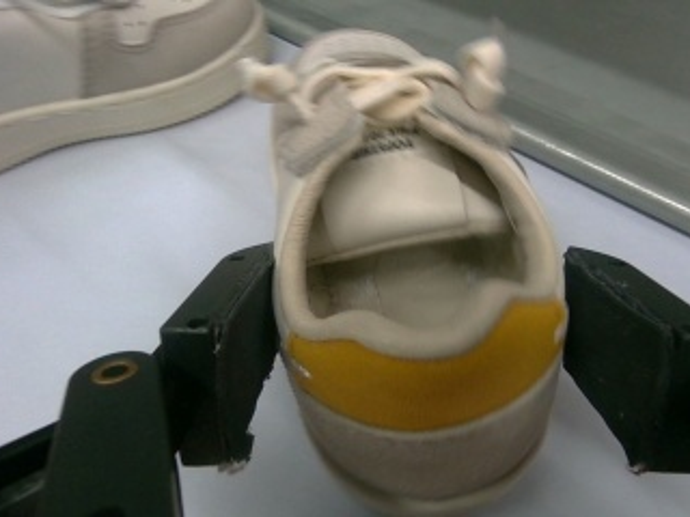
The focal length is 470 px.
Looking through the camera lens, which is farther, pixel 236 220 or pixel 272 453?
pixel 236 220

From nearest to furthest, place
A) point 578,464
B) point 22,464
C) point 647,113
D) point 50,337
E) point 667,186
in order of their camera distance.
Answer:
point 22,464 < point 578,464 < point 50,337 < point 667,186 < point 647,113

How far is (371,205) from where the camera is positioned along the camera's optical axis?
0.09 meters

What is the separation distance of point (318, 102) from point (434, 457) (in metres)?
0.07

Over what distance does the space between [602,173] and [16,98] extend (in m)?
0.21

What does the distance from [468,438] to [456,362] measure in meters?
0.01

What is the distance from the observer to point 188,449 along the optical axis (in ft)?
0.23

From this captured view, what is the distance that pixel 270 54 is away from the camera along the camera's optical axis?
0.734 ft

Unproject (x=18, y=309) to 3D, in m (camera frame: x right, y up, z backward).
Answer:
(-0.099, -0.015, -0.148)

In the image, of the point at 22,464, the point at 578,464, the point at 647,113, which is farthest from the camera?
the point at 647,113

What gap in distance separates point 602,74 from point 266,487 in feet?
0.70

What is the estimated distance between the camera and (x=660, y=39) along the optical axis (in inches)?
8.61

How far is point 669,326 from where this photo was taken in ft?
0.21

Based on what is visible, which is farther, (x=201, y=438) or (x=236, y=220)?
(x=236, y=220)

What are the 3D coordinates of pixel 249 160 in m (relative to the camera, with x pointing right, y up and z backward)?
(-0.036, 0.038, -0.183)

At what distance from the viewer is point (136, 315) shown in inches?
5.71

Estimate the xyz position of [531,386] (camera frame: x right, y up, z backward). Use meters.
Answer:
(0.031, -0.021, -0.075)

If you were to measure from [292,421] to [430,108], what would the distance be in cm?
8.6

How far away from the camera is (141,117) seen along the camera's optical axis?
186mm

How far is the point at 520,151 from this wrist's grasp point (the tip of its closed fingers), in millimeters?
102

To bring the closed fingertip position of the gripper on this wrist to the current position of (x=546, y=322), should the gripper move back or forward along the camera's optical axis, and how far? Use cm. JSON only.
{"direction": "back", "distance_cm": 3.5}

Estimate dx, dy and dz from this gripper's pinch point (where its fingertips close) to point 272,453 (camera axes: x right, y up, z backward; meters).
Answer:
(-0.034, -0.044, -0.009)

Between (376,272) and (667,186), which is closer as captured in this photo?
(376,272)

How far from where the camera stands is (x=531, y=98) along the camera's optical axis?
0.20 m

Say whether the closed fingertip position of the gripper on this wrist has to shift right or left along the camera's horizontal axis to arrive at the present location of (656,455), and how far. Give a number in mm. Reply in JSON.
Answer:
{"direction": "right", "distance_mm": 32}

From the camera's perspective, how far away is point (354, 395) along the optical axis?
0.242ft

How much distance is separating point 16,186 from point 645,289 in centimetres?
20.2
